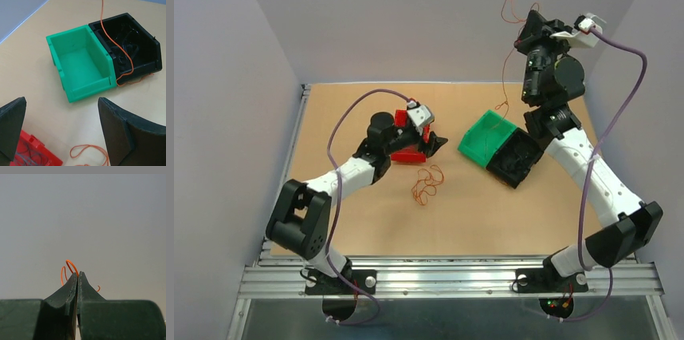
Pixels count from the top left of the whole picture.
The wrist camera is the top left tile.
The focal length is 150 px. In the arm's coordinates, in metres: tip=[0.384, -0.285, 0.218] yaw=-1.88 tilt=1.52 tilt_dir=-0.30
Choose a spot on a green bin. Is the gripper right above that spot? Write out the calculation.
Green bin: at (81, 62)
Going straight down, the gripper lands at: (77, 148)
Offset right in the image ≈ 0.023 m
Offset up in the image ≈ 0.228 m
Image right, in the arm's axes = (cos(yaw), sin(yaw)) = (cos(-1.88), sin(-1.88)) = (-0.304, -0.953)
Image up, in the arm's axes = (-sin(yaw), cos(yaw)) = (0.953, -0.304)
Move = offset right × image right + offset up × image up = 0.023 × (-0.304, -0.953) + 0.228 × (0.953, -0.304) = (0.210, -0.091) m
New position = tip + move = (0.384, -0.285) + (0.210, -0.091) = (0.594, -0.376) m
Length of the move = √(0.210² + (-0.091)²) = 0.229 m
Lined up (within 0.02 m)? 0.229 ≥ 0.02, so no
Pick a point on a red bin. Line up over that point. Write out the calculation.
Red bin: at (34, 159)
Going straight down, the gripper lands at: (77, 148)
Offset right in the image ≈ -0.091 m
Offset up in the image ≈ -0.022 m
Image right, in the arm's axes = (cos(yaw), sin(yaw)) = (cos(-1.88), sin(-1.88)) = (-0.304, -0.953)
Image up, in the arm's axes = (-sin(yaw), cos(yaw)) = (0.953, -0.304)
Move = offset right × image right + offset up × image up = -0.091 × (-0.304, -0.953) + (-0.022) × (0.953, -0.304) = (0.007, 0.093) m
New position = tip + move = (0.384, -0.285) + (0.007, 0.093) = (0.391, -0.192) m
Length of the move = √(0.007² + 0.093²) = 0.093 m
Lined up already (within 0.02 m)? 0.093 ≥ 0.02, so no
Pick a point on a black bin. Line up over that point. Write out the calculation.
Black bin: at (131, 43)
Going straight down, the gripper lands at: (77, 148)
Offset right in the image ≈ 0.165 m
Offset up in the image ≈ 0.257 m
Image right, in the arm's axes = (cos(yaw), sin(yaw)) = (cos(-1.88), sin(-1.88)) = (-0.304, -0.953)
Image up, in the arm's axes = (-sin(yaw), cos(yaw)) = (0.953, -0.304)
Move = offset right × image right + offset up × image up = 0.165 × (-0.304, -0.953) + 0.257 × (0.953, -0.304) = (0.195, -0.235) m
New position = tip + move = (0.384, -0.285) + (0.195, -0.235) = (0.579, -0.520) m
Length of the move = √(0.195² + (-0.235)²) = 0.305 m
Lined up already (within 0.02 m)? 0.305 ≥ 0.02, so no
